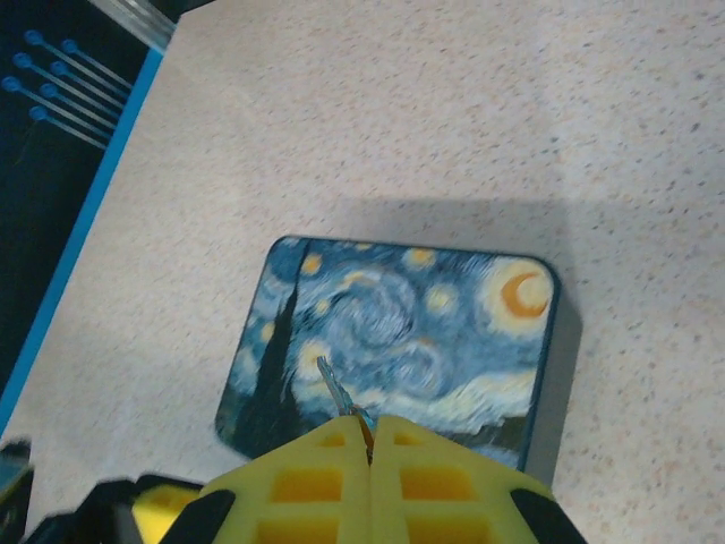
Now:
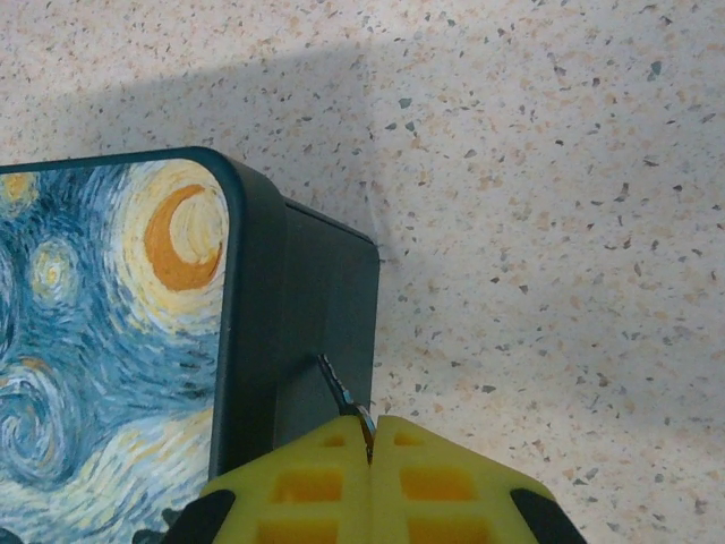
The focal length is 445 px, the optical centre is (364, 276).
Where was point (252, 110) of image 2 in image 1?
[463, 140]
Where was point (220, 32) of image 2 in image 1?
[448, 100]
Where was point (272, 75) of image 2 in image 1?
[477, 123]
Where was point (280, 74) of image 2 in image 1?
[482, 123]
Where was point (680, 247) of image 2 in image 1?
[699, 212]
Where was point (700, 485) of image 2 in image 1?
[698, 327]
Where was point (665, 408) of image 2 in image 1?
[683, 290]
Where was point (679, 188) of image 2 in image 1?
[702, 184]
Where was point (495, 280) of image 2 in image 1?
[595, 227]
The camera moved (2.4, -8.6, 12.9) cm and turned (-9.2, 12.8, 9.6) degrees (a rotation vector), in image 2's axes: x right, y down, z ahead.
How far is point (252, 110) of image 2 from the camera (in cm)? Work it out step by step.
Same point in image 1: (463, 140)
Lens distortion: small
With the camera's turn undone = (463, 140) rotated by (9.2, -12.8, -9.6) degrees = (334, 53)
Shift in x = 334 − 252 = 82 px
Pixels from centre = 334 − 364 = -30 px
Depth = (focal length × move right − pixels from centre × move ahead) / shift = (445 × 2.4 − (-30) × 12.9) / 82 = (1068 − (-387)) / 82 = 1455 / 82 = 17.7 cm
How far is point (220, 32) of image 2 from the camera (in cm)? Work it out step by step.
Same point in image 1: (448, 100)
Lens distortion: small
With the camera's turn undone = (448, 100) rotated by (9.2, -12.8, -9.6) degrees = (312, 9)
Shift in x = 312 − 220 = 92 px
Pixels from centre = 312 − 364 = -52 px
Depth = (focal length × move right − pixels from centre × move ahead) / shift = (445 × 2.4 − (-52) × 12.9) / 92 = (1068 − (-670.8)) / 92 = 1738.8 / 92 = 18.9 cm
